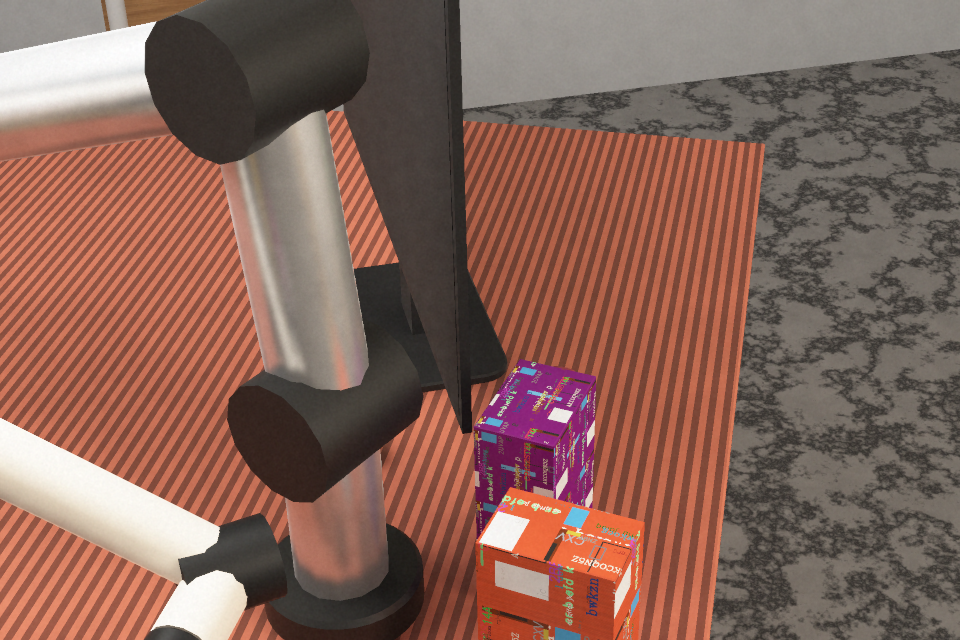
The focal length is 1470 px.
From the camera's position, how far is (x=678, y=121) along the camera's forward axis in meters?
3.611

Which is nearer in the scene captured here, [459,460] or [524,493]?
[524,493]

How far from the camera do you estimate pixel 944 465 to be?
2.510 meters

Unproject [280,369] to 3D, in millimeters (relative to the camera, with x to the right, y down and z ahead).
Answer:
(-134, 33, 990)

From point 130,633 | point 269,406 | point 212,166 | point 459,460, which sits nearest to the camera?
point 269,406

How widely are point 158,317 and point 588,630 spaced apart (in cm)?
68.3

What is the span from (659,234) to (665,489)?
16.64 inches

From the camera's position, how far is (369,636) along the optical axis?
1088 mm

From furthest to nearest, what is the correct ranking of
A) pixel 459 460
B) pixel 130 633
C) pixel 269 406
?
pixel 459 460, pixel 130 633, pixel 269 406

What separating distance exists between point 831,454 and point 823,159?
109.6cm

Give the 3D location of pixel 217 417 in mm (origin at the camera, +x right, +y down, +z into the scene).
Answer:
(-239, 89, 1342)

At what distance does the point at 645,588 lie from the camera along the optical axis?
1.149 meters

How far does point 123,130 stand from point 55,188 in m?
0.808

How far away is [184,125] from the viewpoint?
0.903 metres

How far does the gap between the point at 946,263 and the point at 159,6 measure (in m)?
1.700

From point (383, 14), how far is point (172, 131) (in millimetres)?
370

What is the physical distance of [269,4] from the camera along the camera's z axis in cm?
87.8

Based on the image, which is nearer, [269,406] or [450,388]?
[269,406]

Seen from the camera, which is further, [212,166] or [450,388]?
[212,166]

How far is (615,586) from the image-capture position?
36.62 inches

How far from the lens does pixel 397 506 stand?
1.235 meters

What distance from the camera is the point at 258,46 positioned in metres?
0.857

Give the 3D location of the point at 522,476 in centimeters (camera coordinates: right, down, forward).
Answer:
(3.0, 11.2, 105.5)
